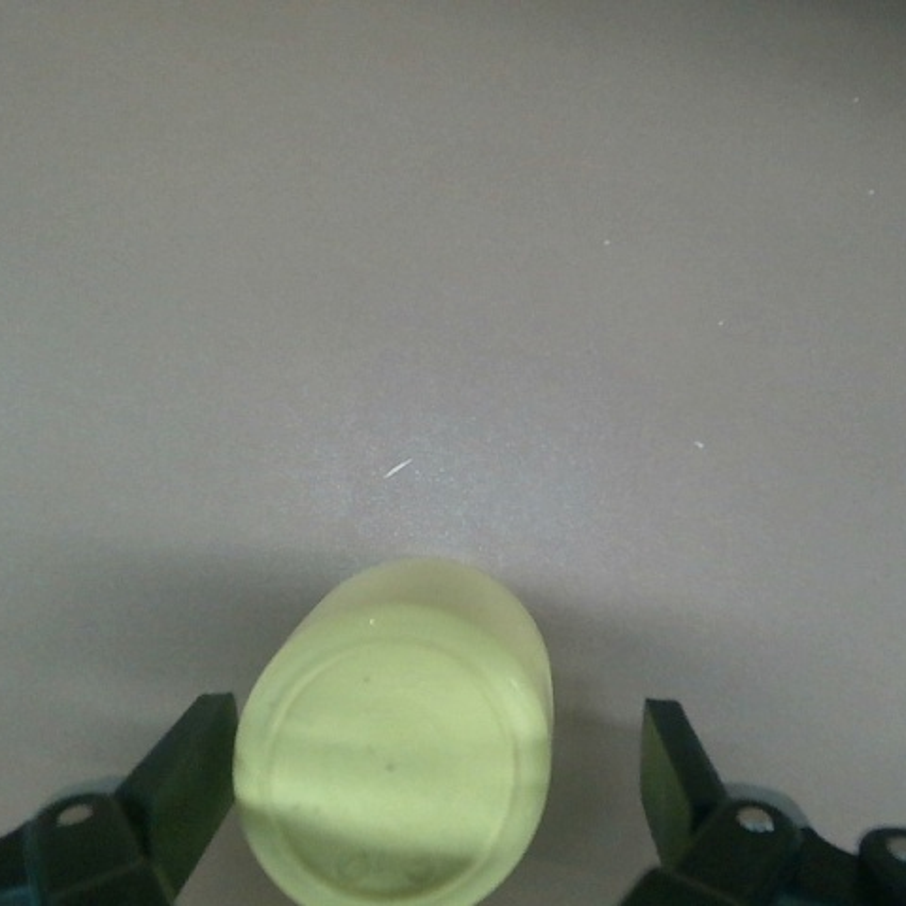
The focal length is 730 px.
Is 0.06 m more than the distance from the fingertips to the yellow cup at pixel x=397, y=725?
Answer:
yes
